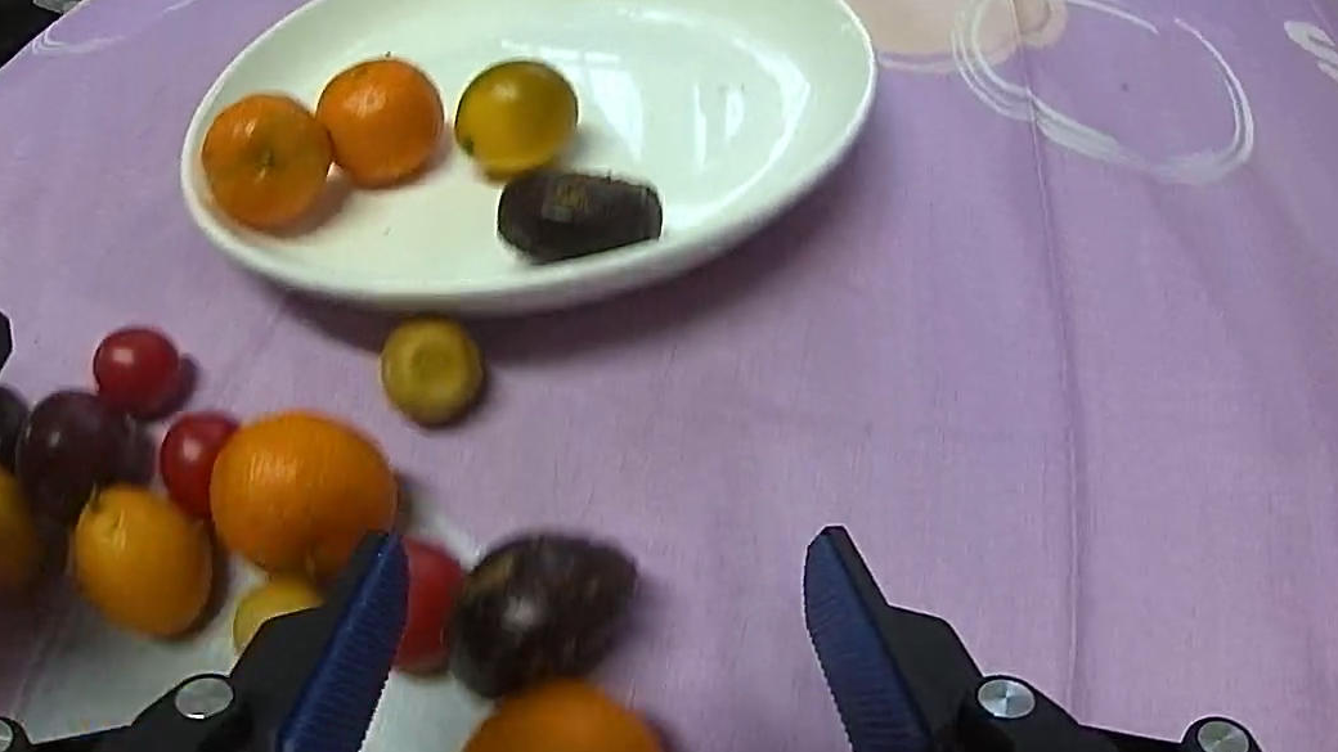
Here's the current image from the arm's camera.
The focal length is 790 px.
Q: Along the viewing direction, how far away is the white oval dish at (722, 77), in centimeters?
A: About 29.8 centimeters.
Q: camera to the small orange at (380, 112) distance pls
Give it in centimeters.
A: About 24.9 centimeters.
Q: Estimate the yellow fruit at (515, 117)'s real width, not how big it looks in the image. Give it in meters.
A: Best guess: 0.040 meters.
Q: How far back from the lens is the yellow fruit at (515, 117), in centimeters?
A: Approximately 24.5 centimeters.
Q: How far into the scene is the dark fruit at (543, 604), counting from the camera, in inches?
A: I'd say 5.4 inches.
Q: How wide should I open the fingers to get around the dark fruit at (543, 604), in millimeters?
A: Close to 29 millimeters.
